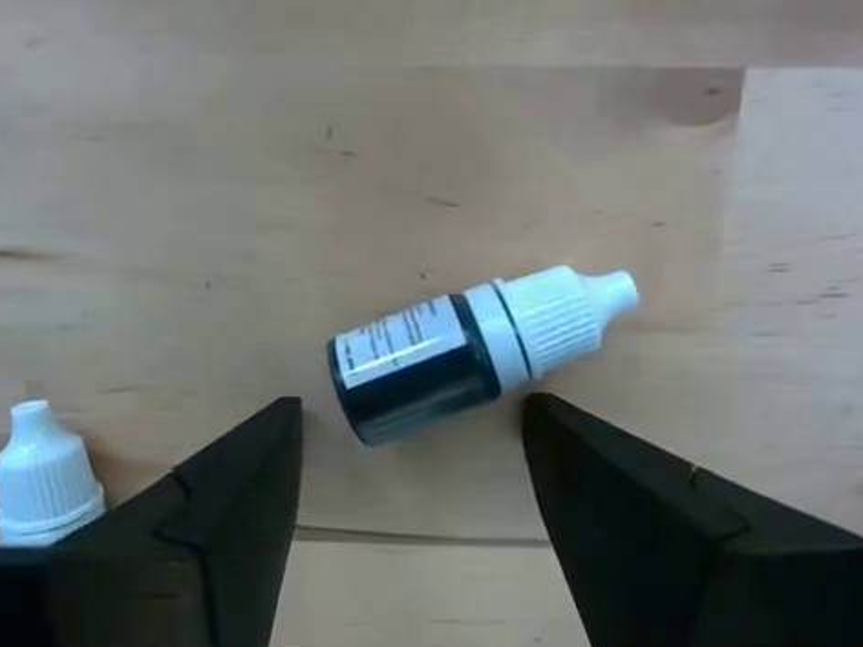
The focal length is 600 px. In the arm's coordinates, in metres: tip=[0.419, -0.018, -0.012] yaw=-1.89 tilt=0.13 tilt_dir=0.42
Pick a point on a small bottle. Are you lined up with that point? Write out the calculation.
Small bottle: at (456, 350)
Going straight down, the gripper lands at: (427, 426)
Gap right in the image ≈ 0.004 m
Gap up in the image ≈ 0.020 m
Image right, in the arm's axes = (cos(yaw), sin(yaw)) = (cos(-1.89), sin(-1.89)) = (-0.314, -0.949)
Image up, in the arm's axes = (-sin(yaw), cos(yaw)) = (0.949, -0.314)
Move = gap right * image right + gap up * image up = 0.004 * (-0.314, -0.949) + 0.020 * (0.949, -0.314) = (0.018, -0.010) m
Goal = tip + move = (0.419, -0.018) + (0.018, -0.010) = (0.437, -0.028) m
Distance to move = sqrt(0.018^2 + (-0.010)^2) = 0.021 m
Lined up (within 0.02 m)? 0.021 >= 0.02, so no
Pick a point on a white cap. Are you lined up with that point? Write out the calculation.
White cap: at (50, 492)
Going straight down, the gripper lands at: (427, 426)
Gap right in the image ≈ -0.060 m
Gap up in the image ≈ -0.005 m
Image right, in the arm's axes = (cos(yaw), sin(yaw)) = (cos(-1.89), sin(-1.89)) = (-0.314, -0.949)
Image up, in the arm's axes = (-sin(yaw), cos(yaw)) = (0.949, -0.314)
Move = gap right * image right + gap up * image up = -0.060 * (-0.314, -0.949) + (-0.005) * (0.949, -0.314) = (0.014, 0.059) m
Goal = tip + move = (0.419, -0.018) + (0.014, 0.059) = (0.433, 0.041) m
Distance to move = sqrt(0.014^2 + 0.059^2) = 0.061 m
Lined up (within 0.02 m)? 0.061 >= 0.02, so no
